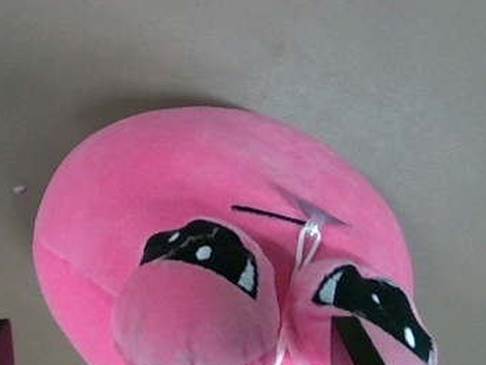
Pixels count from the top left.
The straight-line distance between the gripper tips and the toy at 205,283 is 0.02 metres.
